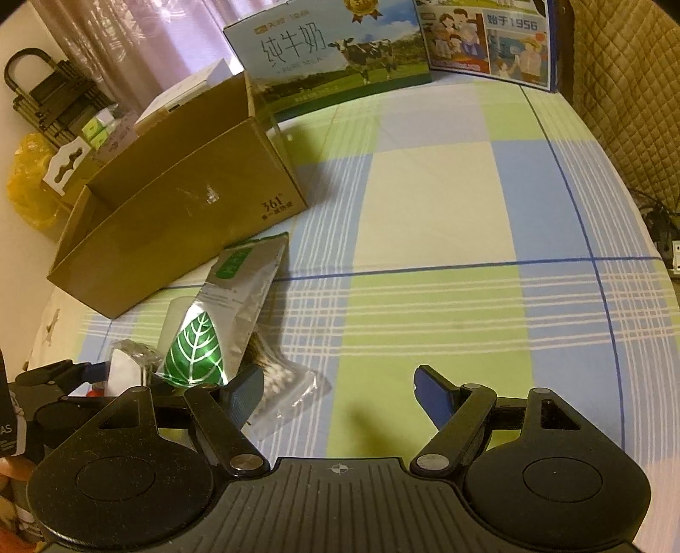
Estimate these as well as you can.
Length of the straight line joining the point at (x=200, y=270) and the point at (x=585, y=362)? In inches, please.

roughly 15.4 in

Checking: how far is the point at (x=157, y=149) from my camera right now? In inches, please.

roughly 15.5 in

Estimate depth: the point at (x=176, y=118). In inches, please.

roughly 14.5 in

